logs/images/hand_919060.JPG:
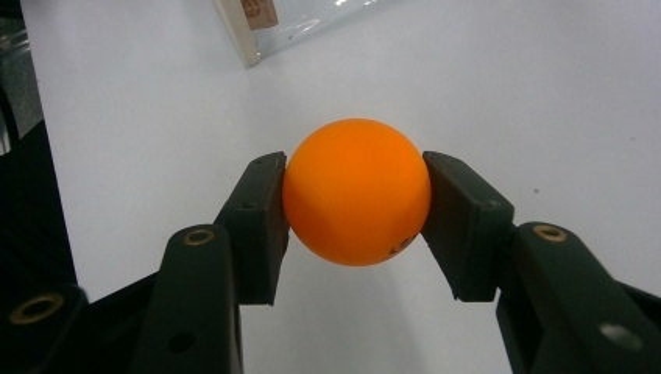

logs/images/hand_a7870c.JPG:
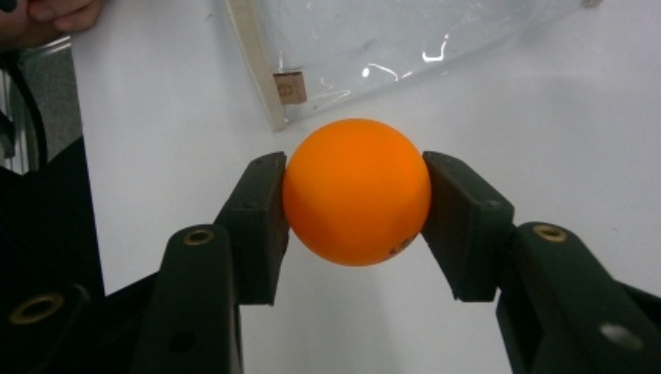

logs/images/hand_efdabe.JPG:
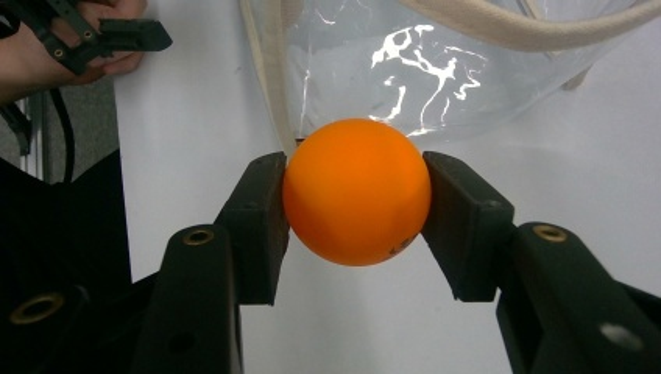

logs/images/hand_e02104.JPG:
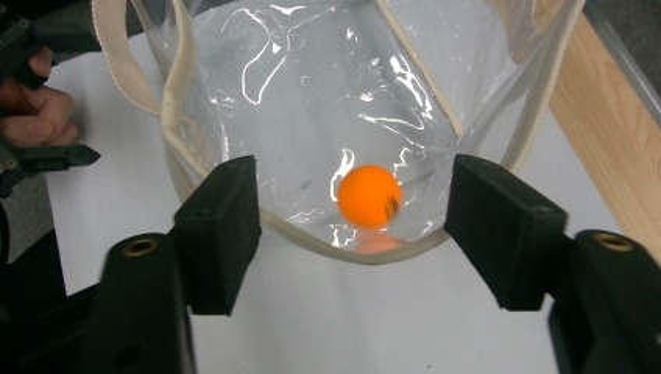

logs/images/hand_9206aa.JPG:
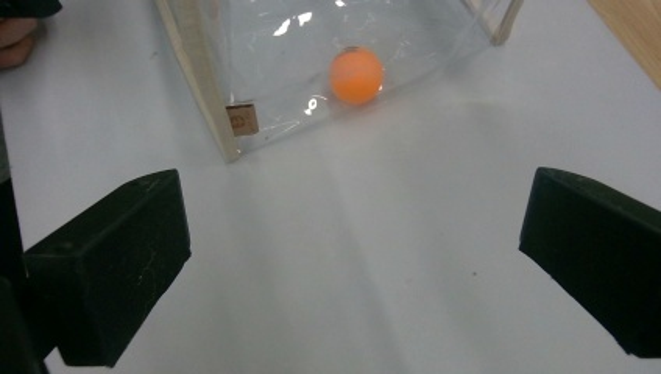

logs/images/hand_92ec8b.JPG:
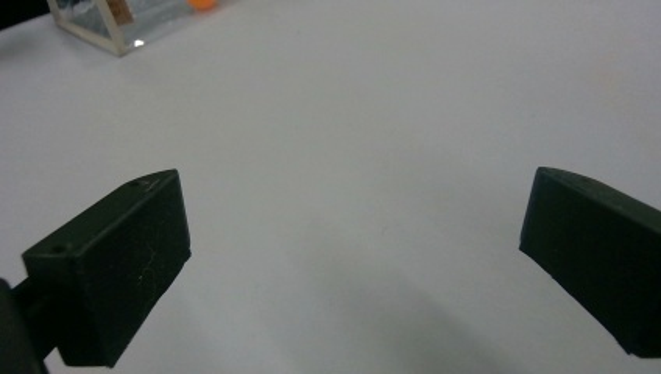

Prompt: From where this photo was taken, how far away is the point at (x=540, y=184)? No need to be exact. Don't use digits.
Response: Eight centimetres.

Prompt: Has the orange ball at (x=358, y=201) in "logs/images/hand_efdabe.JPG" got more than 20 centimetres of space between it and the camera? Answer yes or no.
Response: No.

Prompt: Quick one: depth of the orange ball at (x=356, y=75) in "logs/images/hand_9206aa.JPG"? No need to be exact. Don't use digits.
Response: Twenty-six centimetres.

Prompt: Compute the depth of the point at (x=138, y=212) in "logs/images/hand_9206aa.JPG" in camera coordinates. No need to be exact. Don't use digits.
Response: Seven centimetres.

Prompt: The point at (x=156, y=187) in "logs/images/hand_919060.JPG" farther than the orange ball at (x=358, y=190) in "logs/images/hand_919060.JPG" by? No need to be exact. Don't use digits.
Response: Fourteen centimetres.

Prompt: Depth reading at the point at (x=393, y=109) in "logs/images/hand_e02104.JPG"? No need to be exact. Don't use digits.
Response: Thirty-four centimetres.

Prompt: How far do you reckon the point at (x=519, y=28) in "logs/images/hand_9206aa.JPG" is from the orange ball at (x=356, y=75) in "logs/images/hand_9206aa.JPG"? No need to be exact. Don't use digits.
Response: Fifteen centimetres.

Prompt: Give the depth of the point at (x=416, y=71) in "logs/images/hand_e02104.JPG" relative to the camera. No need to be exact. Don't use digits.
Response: Thirty-four centimetres.

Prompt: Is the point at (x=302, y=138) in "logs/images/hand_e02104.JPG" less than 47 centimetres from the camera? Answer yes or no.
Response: Yes.

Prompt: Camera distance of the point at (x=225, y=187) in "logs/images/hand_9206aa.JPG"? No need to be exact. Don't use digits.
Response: Twenty-five centimetres.

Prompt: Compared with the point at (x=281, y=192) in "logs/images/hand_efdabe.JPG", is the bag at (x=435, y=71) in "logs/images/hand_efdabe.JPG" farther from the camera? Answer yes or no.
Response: Yes.

